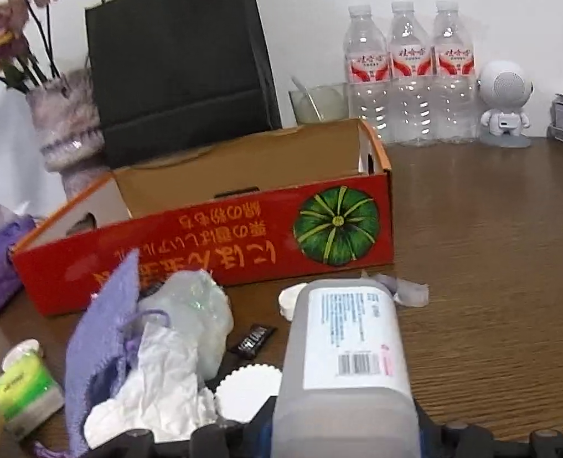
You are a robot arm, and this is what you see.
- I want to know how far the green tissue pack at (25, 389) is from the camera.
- 215mm from the camera.
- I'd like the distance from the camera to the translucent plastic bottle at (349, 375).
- I'd say 89mm.
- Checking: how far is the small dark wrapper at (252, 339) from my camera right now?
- Estimated at 238mm.
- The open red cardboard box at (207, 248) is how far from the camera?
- I'd estimate 295mm.
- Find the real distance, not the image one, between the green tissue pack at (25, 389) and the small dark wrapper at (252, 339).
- approx 157mm
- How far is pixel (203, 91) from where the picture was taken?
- That's 540mm.
